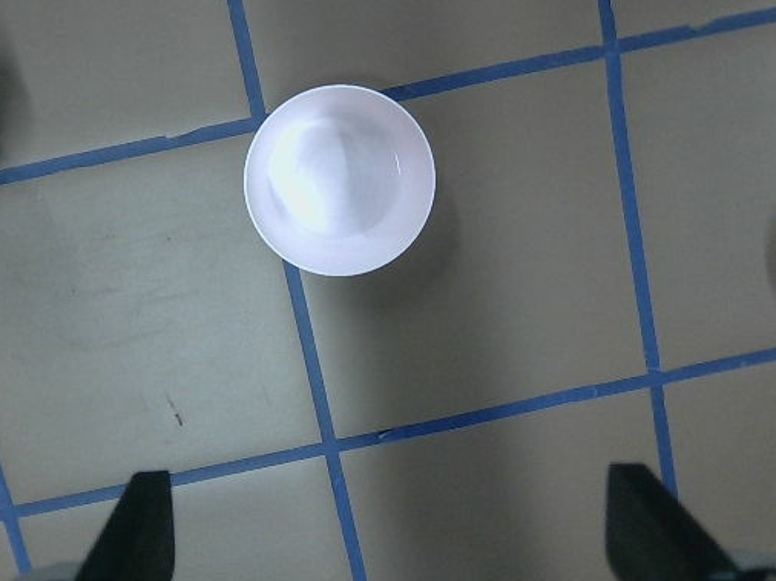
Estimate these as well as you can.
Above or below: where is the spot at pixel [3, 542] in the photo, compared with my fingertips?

In the photo, the spot at pixel [3, 542] is below the fingertips.

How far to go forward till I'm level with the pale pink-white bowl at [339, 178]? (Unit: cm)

The pale pink-white bowl at [339, 178] is 33 cm ahead.

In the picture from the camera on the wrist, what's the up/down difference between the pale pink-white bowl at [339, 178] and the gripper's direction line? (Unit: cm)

Roughly 5 cm up.

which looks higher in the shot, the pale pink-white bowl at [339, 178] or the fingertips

In the shot, the pale pink-white bowl at [339, 178] appears higher than the fingertips.

